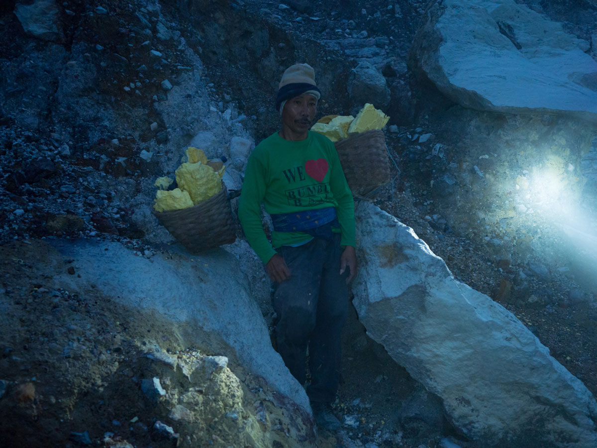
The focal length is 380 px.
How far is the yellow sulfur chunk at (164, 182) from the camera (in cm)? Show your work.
Edges: (154, 183), (172, 183)
Physical size ≈ 11.2 cm
Apparent size = 172 - 154 = 18 px
Depth = focal length * physical size / apparent size = 380 * 11.2 / 18 = 236.4 cm
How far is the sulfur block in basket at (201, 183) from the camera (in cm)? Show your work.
Edges: (182, 163), (212, 196)
Physical size ≈ 27.1 cm
Apparent size = sqrt((212 - 182)^2 + (196 - 163)^2) = 45 px
Depth = focal length * physical size / apparent size = 380 * 27.1 / 45 = 228.8 cm
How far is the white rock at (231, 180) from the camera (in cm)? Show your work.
Edges: (231, 167), (231, 190)
Physical size ≈ 18.5 cm
Apparent size = 190 - 167 = 23 px
Depth = focal length * physical size / apparent size = 380 * 18.5 / 23 = 305.7 cm
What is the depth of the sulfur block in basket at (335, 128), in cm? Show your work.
Edges: (311, 128), (348, 128)
Physical size ≈ 28.0 cm
Apparent size = 348 - 311 = 37 px
Depth = focal length * physical size / apparent size = 380 * 28.0 / 37 = 287.6 cm
